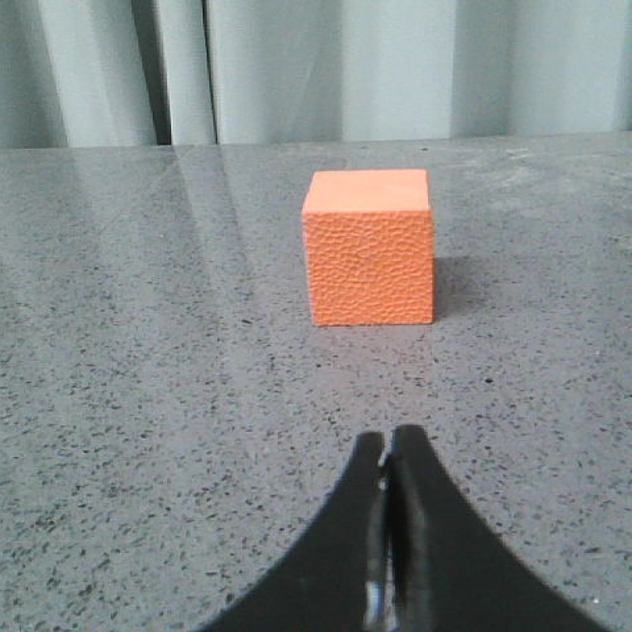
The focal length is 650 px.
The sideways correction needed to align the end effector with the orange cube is 0.5 in left.
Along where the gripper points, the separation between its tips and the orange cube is 7.4 in.
